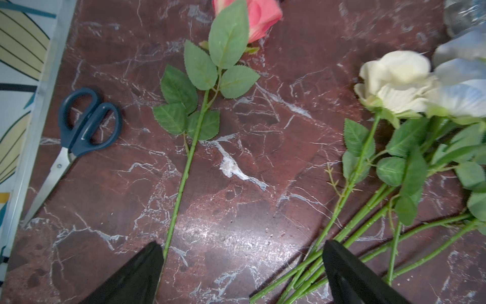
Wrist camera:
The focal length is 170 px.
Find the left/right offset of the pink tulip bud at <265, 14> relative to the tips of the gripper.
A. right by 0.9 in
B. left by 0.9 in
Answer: A
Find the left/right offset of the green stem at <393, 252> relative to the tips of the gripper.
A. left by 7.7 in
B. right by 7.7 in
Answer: B
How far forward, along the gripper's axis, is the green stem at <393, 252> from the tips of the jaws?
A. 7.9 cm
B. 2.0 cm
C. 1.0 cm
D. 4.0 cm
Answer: A
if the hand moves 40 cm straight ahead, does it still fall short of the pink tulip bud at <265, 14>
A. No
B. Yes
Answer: A
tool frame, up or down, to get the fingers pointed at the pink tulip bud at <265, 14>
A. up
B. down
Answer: A
